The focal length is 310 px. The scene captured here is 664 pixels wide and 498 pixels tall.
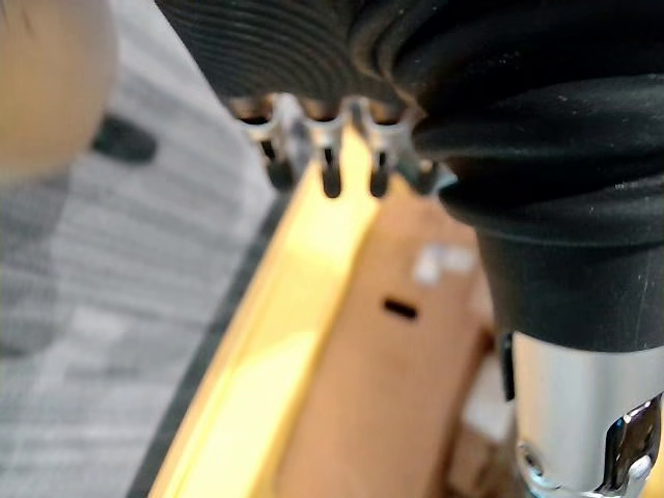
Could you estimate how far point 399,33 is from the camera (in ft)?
0.19

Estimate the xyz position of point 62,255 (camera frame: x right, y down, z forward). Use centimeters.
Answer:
(-45.3, -0.6, 51.3)

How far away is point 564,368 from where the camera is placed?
0.06 m

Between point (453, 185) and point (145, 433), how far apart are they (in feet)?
2.66

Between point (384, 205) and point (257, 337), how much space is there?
13.84 inches

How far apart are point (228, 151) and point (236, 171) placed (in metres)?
0.04

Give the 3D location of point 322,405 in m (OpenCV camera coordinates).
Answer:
(-0.035, 0.268, 0.579)

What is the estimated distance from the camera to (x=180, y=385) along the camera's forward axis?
67.6 centimetres

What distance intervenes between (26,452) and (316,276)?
0.57m

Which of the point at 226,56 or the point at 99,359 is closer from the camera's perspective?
the point at 226,56

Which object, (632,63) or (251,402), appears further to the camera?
(251,402)

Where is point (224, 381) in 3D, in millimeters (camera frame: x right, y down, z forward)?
(-194, 202, 524)

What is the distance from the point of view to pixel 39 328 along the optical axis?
51.0cm

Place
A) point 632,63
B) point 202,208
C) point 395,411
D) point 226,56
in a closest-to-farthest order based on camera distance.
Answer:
1. point 632,63
2. point 226,56
3. point 395,411
4. point 202,208

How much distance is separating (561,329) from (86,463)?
2.718 feet

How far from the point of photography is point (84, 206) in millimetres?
520

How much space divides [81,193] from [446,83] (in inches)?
25.16

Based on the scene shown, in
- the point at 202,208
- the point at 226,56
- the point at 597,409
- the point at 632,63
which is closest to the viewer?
the point at 632,63

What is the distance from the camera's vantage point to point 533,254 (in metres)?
0.06

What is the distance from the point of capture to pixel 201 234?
2.129 feet

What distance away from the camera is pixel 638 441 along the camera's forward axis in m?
0.07

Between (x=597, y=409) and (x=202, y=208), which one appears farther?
(x=202, y=208)

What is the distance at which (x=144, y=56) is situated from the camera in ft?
1.76
